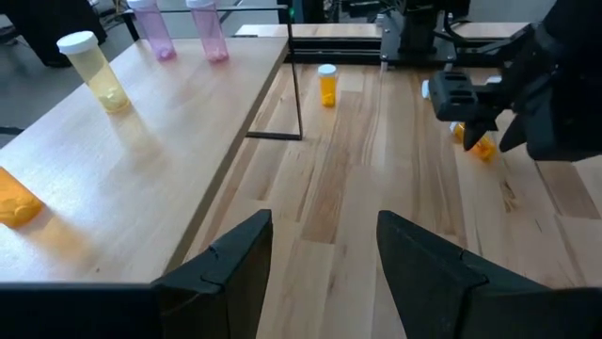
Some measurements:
If someone named the wrong side of the yellow medicine bottle at column 326, row 70 for the pale yellow bottle at column 78, row 43 from the camera's view, which side would the error say: left or right? -> right
Rebuilding this photo as paper cutout layers, should the yellow medicine bottle at column 326, row 70 be placed in front of the pale yellow bottle at column 78, row 43? -> no
Suppose the yellow medicine bottle at column 326, row 70 gets packed so it sits right over the pale yellow bottle at column 78, row 43. In the photo, does the yellow medicine bottle at column 326, row 70 move right or left? -> left
